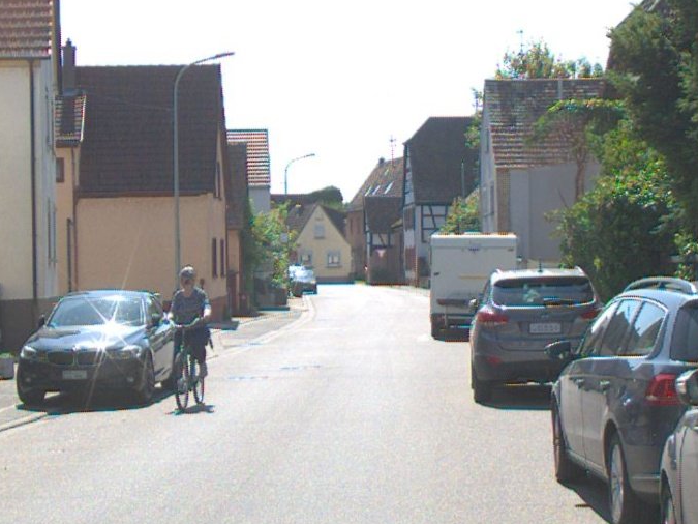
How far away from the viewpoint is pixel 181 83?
201ft

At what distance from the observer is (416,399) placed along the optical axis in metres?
22.0

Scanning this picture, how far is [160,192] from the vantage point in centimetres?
5814

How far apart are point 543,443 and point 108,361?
8311 mm

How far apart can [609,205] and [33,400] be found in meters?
10.1

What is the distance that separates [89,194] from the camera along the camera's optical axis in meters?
57.8

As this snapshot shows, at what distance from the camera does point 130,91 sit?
2398 inches

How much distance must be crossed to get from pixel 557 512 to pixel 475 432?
604cm

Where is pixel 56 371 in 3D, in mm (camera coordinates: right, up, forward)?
(-3954, -1407, 22352)

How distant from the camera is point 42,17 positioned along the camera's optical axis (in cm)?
3961

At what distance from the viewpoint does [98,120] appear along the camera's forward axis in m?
59.9

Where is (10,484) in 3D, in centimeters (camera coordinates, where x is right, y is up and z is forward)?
(-277, -173, 1351)

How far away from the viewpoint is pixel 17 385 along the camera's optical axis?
86.9 ft

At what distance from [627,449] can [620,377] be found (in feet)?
2.59

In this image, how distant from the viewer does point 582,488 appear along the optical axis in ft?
41.3

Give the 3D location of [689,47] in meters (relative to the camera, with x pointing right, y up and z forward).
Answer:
(4.02, 2.43, 20.15)

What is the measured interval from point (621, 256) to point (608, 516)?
54.6 feet
